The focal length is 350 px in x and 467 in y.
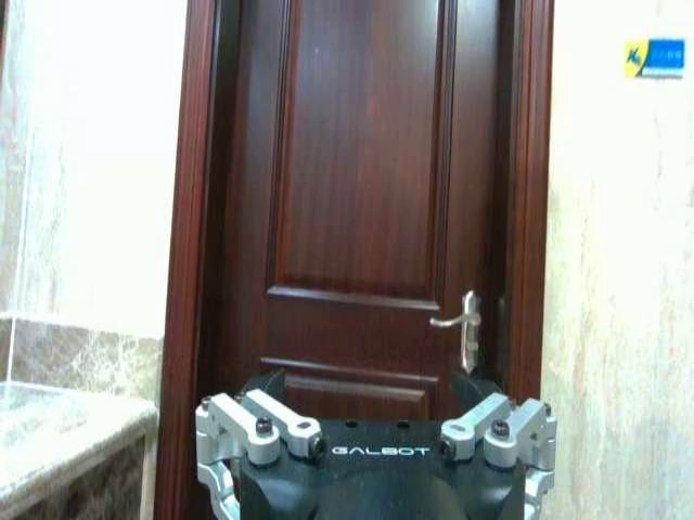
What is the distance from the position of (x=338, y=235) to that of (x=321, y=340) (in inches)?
8.11

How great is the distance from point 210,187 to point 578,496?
0.969 meters

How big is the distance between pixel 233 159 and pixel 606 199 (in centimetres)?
89.3

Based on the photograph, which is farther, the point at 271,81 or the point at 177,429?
the point at 271,81

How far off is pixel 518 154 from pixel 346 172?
0.408 meters

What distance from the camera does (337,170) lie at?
2.982 feet

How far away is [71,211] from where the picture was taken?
843 millimetres

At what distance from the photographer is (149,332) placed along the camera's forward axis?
80.4 cm

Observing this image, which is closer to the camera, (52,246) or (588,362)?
(588,362)

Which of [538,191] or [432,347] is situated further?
[432,347]

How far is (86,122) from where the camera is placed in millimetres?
855

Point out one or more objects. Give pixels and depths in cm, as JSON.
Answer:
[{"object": "door handle", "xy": [463, 325], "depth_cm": 85.9}]

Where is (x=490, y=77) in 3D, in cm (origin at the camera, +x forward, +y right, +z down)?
(88.9, 35.0, -35.6)

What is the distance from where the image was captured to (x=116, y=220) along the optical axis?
83.5 cm

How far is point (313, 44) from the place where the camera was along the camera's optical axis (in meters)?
0.931

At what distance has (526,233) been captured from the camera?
0.756 meters

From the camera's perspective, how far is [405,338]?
0.874 meters

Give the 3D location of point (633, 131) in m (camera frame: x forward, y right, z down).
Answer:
(0.770, 0.620, -0.218)
